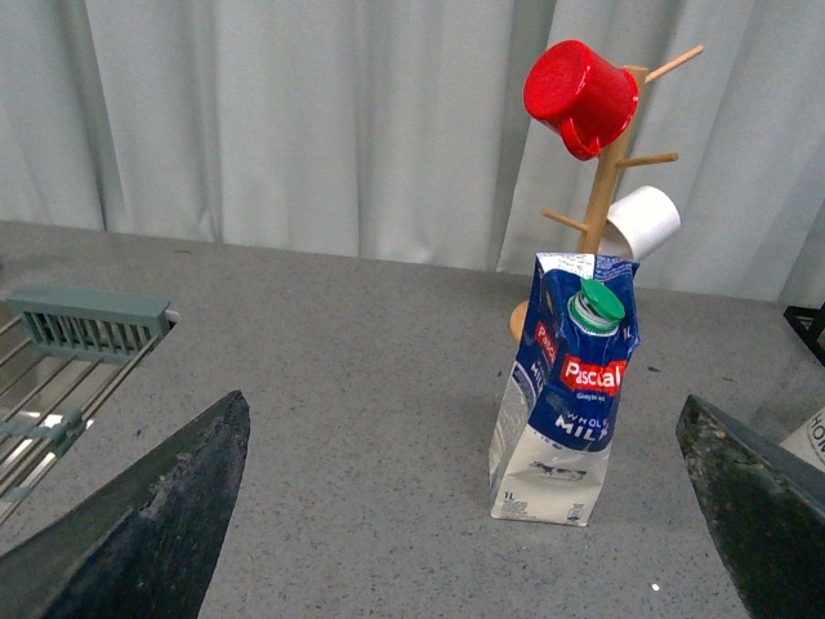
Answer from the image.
Let me know the depth of the red mug at <585, 97>.
40.1cm
So how far away from us is the cup at <642, 219> in this picture?
51.4cm
Figure out the length of the red mug at <585, 97>.
9.1cm
